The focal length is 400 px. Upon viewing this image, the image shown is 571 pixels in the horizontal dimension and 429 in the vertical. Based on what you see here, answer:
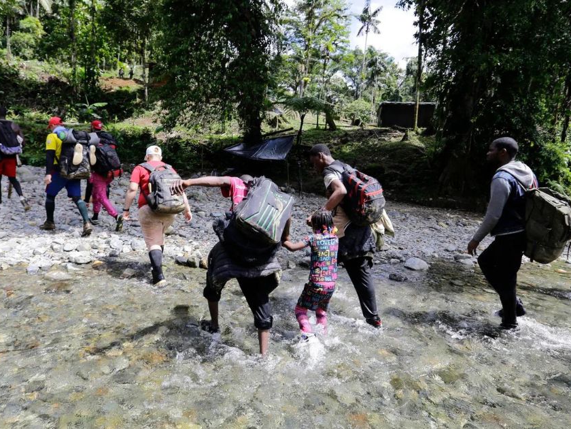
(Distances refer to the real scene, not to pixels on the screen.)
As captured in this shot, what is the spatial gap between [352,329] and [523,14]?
10361 millimetres

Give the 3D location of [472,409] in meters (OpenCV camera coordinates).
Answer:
(1.53, 1.60, 3.33)

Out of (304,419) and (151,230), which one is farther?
(151,230)

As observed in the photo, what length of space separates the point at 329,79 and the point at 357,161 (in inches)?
865

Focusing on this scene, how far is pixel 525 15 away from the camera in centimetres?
1065

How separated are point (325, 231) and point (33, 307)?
3612 millimetres

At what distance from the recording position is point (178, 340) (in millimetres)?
4153

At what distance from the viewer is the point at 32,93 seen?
2230cm

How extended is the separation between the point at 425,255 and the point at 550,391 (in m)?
4.73

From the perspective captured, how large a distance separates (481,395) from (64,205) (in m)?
9.38

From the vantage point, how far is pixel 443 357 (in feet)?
13.7

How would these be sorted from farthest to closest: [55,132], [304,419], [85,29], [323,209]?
1. [85,29]
2. [55,132]
3. [323,209]
4. [304,419]

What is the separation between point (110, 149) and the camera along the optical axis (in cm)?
723

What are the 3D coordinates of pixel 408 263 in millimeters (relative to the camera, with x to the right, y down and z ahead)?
(2272, 917, 7482)

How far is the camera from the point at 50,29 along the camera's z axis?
2686cm

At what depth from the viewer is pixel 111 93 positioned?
24.3m

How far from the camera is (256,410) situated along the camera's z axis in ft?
10.3

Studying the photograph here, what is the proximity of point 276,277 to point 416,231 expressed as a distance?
7394mm

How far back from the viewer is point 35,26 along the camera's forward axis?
2892 centimetres

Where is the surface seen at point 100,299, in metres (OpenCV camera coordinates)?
(-2.39, 1.09, 5.04)

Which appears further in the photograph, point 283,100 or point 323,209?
point 283,100

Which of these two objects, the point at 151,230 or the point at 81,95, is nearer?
the point at 151,230

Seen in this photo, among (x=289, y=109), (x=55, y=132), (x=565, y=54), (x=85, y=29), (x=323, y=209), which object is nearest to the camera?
(x=323, y=209)
